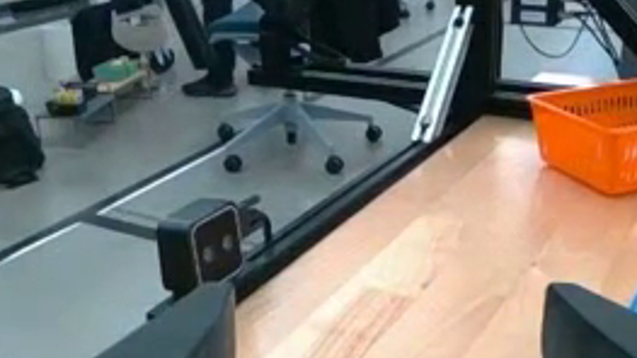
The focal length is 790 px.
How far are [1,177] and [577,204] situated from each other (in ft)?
8.832

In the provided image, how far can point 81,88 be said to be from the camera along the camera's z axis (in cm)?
354.0

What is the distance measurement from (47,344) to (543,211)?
1.603 m

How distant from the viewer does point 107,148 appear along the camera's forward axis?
127.48 inches

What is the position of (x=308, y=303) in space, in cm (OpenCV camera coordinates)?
(-0.6, 7.6, 47.6)

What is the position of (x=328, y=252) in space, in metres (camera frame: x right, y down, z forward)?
(0.007, 0.050, 0.535)

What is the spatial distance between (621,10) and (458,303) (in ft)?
1.256

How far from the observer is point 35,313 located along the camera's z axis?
205.0 centimetres

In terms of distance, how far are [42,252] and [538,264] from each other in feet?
6.921

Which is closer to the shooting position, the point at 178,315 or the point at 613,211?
the point at 178,315

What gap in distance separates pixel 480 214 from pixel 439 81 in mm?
214

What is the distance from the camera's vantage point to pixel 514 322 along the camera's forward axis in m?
0.444

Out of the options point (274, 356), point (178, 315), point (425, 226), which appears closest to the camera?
point (178, 315)

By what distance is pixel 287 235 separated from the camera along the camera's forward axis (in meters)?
0.548

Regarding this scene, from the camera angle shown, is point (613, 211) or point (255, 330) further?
point (613, 211)

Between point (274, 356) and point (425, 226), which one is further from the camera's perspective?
point (425, 226)

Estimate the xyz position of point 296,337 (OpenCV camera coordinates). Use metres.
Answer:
(-0.012, 0.090, 0.444)

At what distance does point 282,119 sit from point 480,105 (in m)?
2.476

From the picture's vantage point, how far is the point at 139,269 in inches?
88.49

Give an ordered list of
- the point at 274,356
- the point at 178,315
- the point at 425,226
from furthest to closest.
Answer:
1. the point at 425,226
2. the point at 274,356
3. the point at 178,315

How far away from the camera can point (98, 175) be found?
9.696 feet

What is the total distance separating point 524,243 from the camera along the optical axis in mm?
535

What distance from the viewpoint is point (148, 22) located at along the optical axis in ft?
13.251
